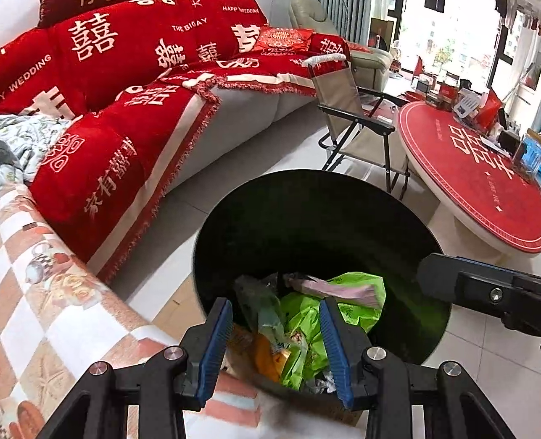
| depth reading for the point at (137, 38) (millimeters) | 945 |
| the point at (403, 255) depth estimate (millimeters) | 240 |
| measured depth of the point at (362, 120) (millimeters) | 762 |
